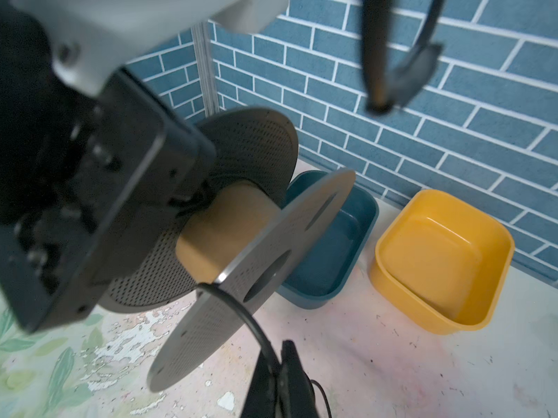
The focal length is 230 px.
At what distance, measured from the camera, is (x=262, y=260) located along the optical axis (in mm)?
119

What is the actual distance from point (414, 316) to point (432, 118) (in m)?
0.318

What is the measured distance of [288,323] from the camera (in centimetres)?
34.9

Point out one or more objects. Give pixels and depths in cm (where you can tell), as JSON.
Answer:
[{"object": "spool", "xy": [224, 232], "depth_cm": 15.6}, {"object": "black cable", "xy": [246, 318]}]

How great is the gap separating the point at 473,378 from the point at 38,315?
0.463 meters

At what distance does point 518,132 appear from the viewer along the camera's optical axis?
371mm

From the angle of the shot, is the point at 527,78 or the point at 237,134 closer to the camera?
the point at 237,134

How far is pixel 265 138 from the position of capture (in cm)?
17.1

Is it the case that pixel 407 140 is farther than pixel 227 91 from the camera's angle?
No

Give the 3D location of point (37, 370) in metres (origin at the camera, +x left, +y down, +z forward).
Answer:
(0.313, 0.195, 0.291)

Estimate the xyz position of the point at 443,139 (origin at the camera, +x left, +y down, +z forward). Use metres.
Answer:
(-0.296, -0.118, 0.435)

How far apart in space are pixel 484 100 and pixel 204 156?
47.7 cm

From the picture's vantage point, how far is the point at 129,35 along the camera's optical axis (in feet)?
0.201

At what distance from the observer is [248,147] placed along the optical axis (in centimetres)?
16.3

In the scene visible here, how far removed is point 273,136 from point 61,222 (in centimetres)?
13.9

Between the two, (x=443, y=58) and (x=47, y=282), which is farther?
(x=443, y=58)

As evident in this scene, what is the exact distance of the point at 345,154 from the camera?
57.4cm

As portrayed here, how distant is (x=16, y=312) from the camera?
0.061m
